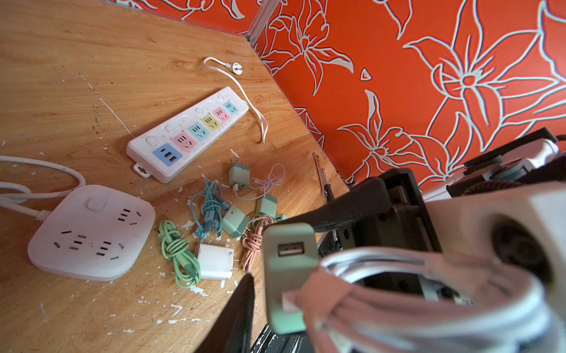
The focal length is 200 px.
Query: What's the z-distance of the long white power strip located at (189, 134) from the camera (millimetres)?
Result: It's about 389 mm away.
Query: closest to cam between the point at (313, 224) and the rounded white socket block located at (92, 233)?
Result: The point at (313, 224).
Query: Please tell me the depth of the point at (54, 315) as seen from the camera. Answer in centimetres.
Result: It's 21 cm away.
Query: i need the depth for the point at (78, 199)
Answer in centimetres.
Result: The depth is 25 cm.
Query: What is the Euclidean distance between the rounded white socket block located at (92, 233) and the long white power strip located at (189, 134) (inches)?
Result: Around 8 in.
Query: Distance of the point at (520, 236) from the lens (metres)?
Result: Maybe 0.07 m.
